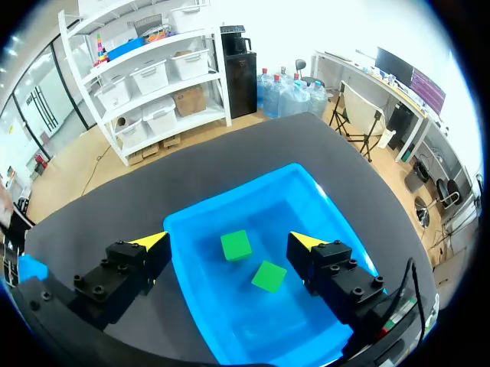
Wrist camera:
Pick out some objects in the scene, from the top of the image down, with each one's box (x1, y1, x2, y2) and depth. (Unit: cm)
1. black coffee machine: [220, 25, 256, 119], 118.0 cm
2. white storage bin: [172, 49, 208, 80], 99.5 cm
3. white storage bin: [130, 60, 168, 95], 93.0 cm
4. large plastic water bottle: [256, 68, 273, 108], 140.2 cm
5. large plastic water bottle: [263, 73, 282, 118], 133.9 cm
6. white storage bin: [94, 76, 131, 111], 87.3 cm
7. large plastic water bottle: [279, 80, 310, 117], 119.6 cm
8. large plastic water bottle: [308, 81, 328, 119], 116.5 cm
9. cardboard box: [173, 85, 206, 117], 134.3 cm
10. white storage bin: [142, 97, 177, 135], 119.5 cm
11. white storage bin: [114, 108, 148, 148], 109.1 cm
12. green cube: [220, 230, 252, 261], 17.0 cm
13. green cube: [252, 261, 287, 293], 14.3 cm

